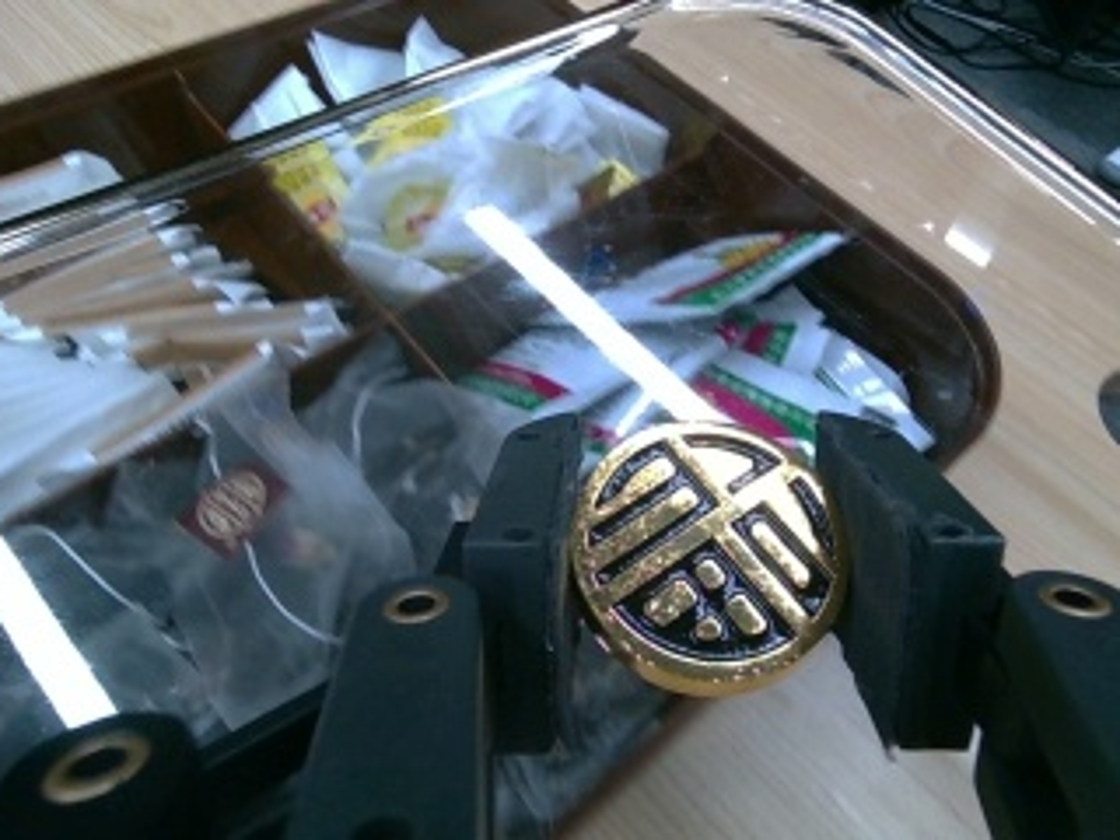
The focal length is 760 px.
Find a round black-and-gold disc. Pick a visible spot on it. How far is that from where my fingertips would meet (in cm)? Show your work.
Where the fingertips would meet: pixel (692, 464), depth ≈ 11.2 cm
Round black-and-gold disc: pixel (708, 568), depth ≈ 8.8 cm
Ahead = object depth - fingertip depth = 8.8 - 11.2 = -2.4 cm
Right of the fingertips ≈ 0.0 cm
Down from the fingertips ≈ 1.1 cm
Distance = √(ahead² + right² + down²) = √((-2.4)² + 0.0² + 1.1²) = 2.6 cm
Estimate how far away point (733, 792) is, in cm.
19.7
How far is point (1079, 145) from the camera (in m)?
1.441
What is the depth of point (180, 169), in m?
0.242
